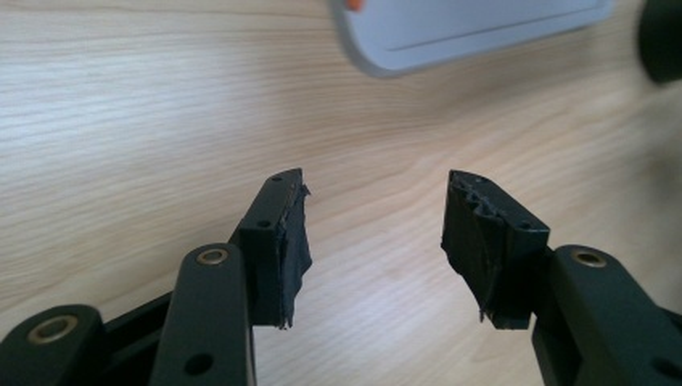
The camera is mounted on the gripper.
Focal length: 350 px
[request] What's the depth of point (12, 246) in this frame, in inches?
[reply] ~4.5 in
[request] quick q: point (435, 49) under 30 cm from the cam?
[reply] Yes
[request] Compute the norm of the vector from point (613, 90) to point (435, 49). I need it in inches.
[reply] ~8.1 in
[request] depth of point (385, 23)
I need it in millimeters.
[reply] ~172 mm
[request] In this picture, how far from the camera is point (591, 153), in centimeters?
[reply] ~27.3 cm
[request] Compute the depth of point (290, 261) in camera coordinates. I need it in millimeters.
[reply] ~84 mm
